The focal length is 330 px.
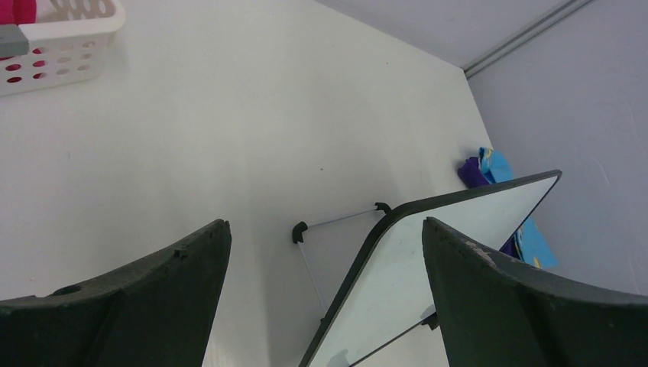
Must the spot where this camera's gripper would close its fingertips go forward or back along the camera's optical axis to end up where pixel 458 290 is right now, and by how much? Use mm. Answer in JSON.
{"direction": "back", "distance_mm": 43}

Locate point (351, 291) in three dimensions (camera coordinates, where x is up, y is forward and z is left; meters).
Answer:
(-0.062, 0.192, -0.013)

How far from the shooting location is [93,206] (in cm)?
25.1

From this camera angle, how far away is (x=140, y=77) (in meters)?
0.310

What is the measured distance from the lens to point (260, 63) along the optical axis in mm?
412

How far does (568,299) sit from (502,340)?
0.087ft

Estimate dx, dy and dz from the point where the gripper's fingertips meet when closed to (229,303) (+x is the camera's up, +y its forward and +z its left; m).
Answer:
(-0.085, 0.138, 0.085)

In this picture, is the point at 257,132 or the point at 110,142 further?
the point at 257,132

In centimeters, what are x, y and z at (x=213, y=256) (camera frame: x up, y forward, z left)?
(-2.8, 12.6, 4.4)

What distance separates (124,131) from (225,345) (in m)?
0.201

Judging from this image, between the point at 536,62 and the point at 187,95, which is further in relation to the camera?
the point at 536,62

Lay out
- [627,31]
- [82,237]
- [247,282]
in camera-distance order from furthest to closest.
1. [627,31]
2. [247,282]
3. [82,237]

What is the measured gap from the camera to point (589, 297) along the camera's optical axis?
0.062m

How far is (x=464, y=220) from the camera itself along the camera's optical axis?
231 millimetres

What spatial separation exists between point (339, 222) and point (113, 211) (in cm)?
23.2

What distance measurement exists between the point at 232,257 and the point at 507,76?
0.807m

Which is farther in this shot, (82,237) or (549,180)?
(549,180)

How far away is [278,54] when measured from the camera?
438 mm

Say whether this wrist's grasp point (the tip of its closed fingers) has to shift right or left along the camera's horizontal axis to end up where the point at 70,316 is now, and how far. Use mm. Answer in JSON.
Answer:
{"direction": "left", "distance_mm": 43}

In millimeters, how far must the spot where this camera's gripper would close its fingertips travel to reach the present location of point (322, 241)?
229

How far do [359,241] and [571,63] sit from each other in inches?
26.25

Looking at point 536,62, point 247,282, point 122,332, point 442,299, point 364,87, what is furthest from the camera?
point 536,62

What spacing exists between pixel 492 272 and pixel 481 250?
17 mm

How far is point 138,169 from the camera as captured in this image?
0.280 metres

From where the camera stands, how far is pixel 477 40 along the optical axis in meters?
0.769

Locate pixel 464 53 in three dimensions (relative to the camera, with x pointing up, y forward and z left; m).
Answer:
(0.323, 0.806, -0.331)

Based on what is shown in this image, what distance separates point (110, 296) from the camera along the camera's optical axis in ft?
0.223
